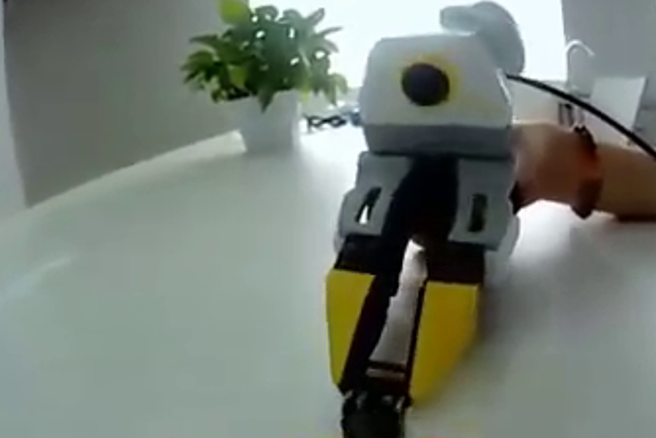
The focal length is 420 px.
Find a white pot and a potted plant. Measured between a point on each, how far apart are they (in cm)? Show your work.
White pot: pixel (268, 130), depth ≈ 86.1 cm
Potted plant: pixel (268, 59), depth ≈ 76.6 cm
Gap in the image plane ≈ 12.7 cm
Depth gap = 86.1 - 76.6 = 9.5 cm
Total distance = √(gap in the image plane² + depth gap²) = √(12.7² + 9.5²) = 15.9 cm
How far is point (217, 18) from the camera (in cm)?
212.0
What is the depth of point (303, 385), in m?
0.173
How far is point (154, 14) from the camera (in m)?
2.130
